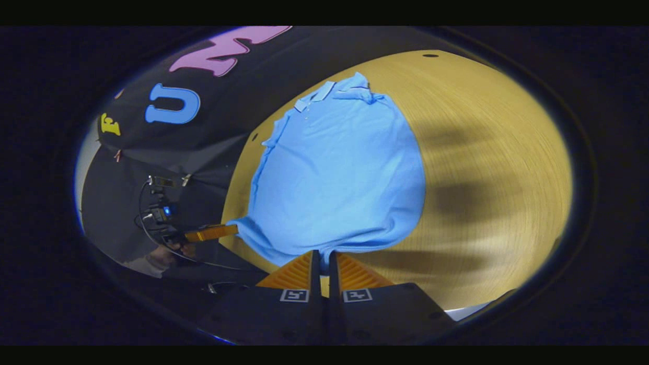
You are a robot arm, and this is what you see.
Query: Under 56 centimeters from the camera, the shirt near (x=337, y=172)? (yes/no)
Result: Yes.
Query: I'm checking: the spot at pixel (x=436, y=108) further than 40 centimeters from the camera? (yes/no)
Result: No.
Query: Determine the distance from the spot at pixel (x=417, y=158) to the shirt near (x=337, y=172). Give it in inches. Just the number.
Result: 5.1
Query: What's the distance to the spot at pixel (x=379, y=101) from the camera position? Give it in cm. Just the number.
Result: 25.4
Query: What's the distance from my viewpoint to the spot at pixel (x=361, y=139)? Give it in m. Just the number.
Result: 0.251
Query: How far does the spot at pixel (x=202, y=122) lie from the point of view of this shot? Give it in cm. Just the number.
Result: 52.4
